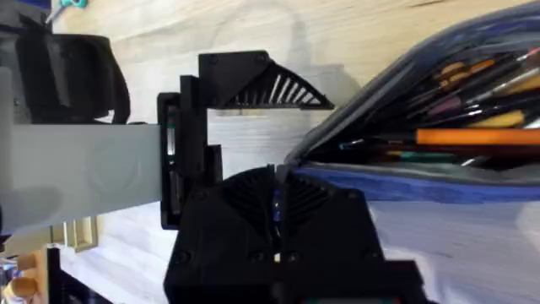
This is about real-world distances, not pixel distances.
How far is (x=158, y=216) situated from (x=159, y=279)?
0.10 m

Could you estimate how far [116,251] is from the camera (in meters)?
0.59

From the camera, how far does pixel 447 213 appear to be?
25.9cm

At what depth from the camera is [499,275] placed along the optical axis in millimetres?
240

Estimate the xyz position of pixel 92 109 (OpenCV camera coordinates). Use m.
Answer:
(-0.129, -0.027, 0.219)

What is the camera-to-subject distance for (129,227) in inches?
21.85

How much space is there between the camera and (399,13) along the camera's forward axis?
0.904 ft

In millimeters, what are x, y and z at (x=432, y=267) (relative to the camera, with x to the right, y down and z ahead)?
(138, 104, 268)

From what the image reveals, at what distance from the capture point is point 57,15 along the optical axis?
69.6cm

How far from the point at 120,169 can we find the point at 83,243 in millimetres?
556

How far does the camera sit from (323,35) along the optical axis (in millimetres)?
319

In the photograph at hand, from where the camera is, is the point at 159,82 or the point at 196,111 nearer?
the point at 196,111

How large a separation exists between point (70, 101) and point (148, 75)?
1.025ft

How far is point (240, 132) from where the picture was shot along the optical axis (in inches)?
15.43

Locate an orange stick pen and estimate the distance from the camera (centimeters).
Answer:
(477, 136), 21.3 centimeters

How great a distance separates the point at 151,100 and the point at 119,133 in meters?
0.33

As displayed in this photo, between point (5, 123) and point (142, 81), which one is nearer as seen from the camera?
point (5, 123)

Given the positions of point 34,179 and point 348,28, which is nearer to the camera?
point 34,179
